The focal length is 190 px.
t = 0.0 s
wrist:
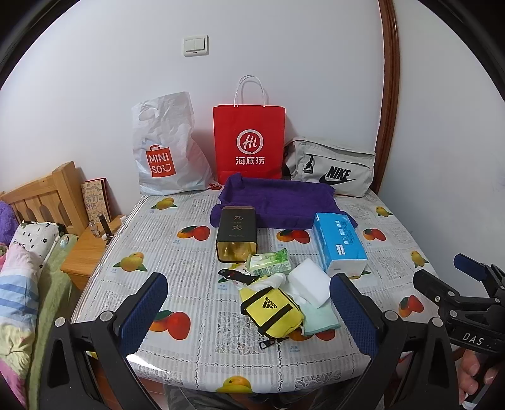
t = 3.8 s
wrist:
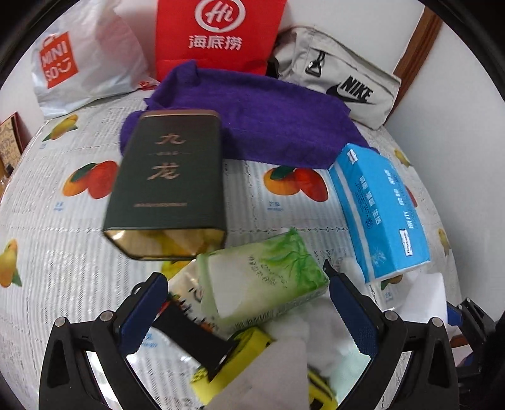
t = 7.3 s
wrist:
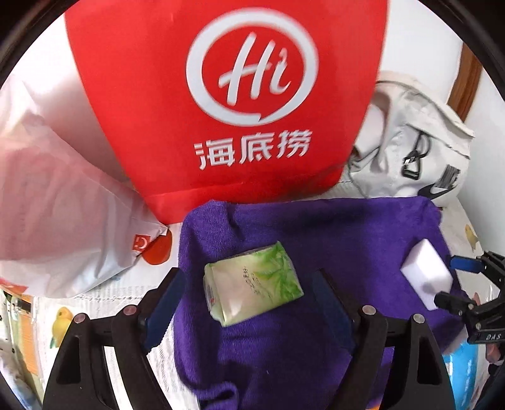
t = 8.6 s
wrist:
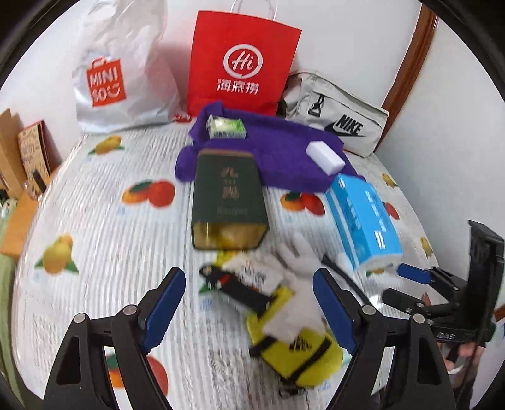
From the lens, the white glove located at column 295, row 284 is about 19 centimetres away.
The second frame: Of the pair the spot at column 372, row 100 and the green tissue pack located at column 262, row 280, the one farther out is the spot at column 372, row 100.
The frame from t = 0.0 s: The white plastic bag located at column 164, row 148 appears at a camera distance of 49 centimetres.
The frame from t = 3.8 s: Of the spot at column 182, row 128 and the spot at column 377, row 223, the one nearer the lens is the spot at column 182, row 128.
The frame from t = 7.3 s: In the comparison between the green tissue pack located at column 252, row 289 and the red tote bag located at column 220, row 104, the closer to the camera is the red tote bag.
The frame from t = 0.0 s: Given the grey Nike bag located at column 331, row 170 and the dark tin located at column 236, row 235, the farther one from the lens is the grey Nike bag.
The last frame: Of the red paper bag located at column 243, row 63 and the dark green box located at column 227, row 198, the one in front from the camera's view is the dark green box.
